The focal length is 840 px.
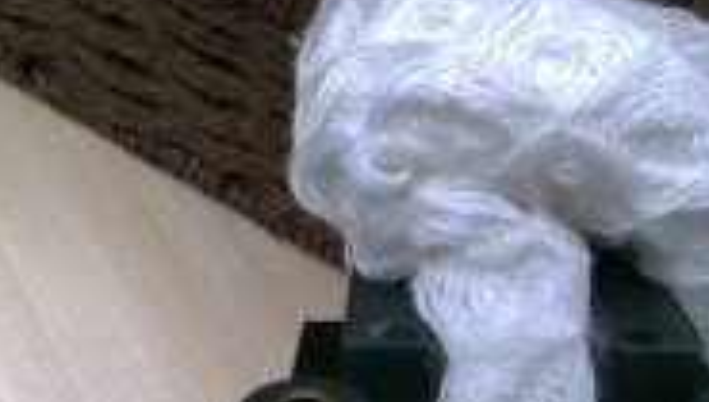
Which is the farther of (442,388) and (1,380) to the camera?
(1,380)

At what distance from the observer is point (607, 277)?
0.085m

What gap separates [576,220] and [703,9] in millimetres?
23

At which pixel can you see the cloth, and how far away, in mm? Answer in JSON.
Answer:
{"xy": [549, 116], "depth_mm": 72}

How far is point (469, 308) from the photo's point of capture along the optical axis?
0.255 feet

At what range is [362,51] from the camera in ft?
0.259

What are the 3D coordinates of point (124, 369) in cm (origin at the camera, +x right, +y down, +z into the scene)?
(-4.5, 3.3, 16.7)

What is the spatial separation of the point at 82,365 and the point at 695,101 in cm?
13.4

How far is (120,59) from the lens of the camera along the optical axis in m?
0.167

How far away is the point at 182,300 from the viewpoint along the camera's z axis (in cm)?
17.5

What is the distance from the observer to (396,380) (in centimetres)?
7.6

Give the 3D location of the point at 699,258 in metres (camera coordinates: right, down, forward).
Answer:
(0.034, 0.006, 0.080)

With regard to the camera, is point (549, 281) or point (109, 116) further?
point (109, 116)

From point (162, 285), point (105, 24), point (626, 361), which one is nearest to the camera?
point (626, 361)

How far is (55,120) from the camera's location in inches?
7.77

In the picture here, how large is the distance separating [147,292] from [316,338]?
0.301ft

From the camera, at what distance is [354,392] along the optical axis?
73mm

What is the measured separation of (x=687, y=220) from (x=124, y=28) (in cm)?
11.1
